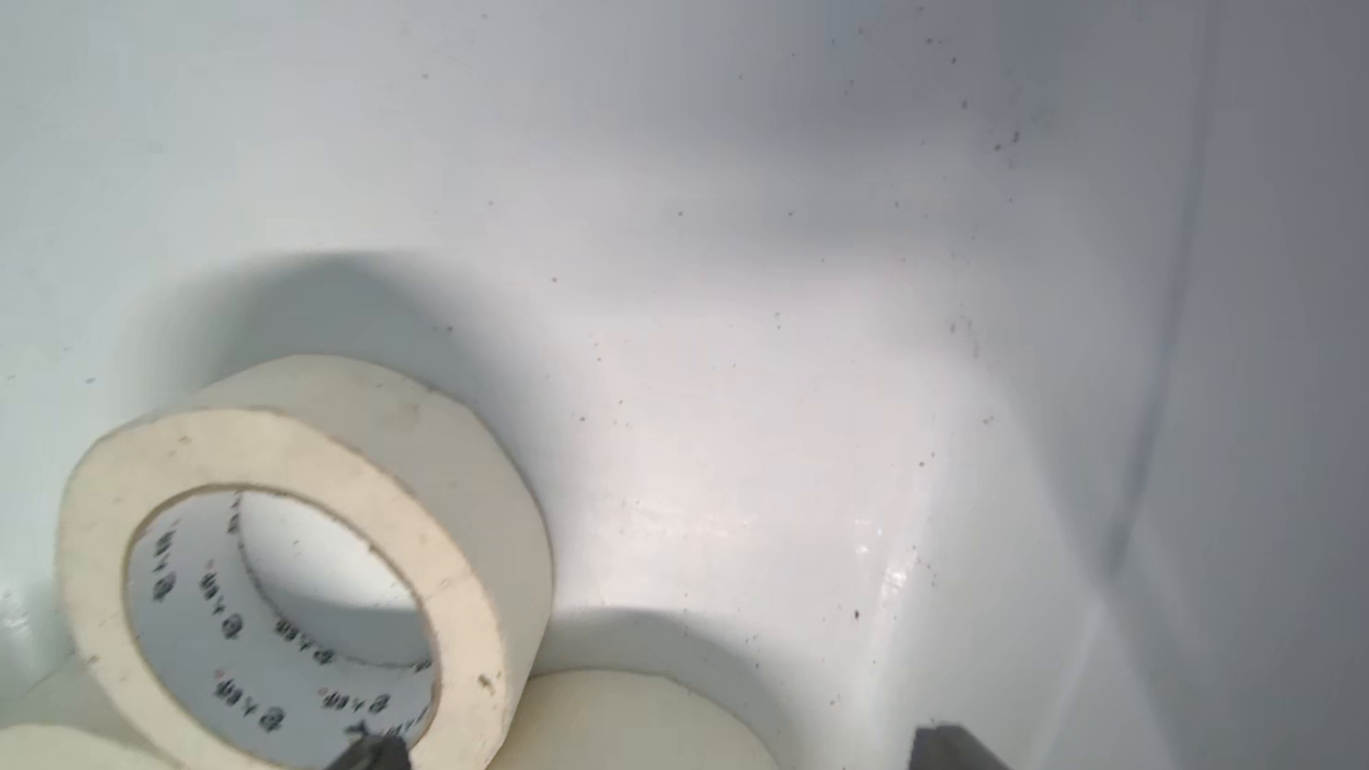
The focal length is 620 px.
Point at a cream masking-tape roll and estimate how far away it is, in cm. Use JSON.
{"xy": [320, 465], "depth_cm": 13.2}
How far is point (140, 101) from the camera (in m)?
0.143
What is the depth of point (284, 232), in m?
0.150
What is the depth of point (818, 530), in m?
0.163
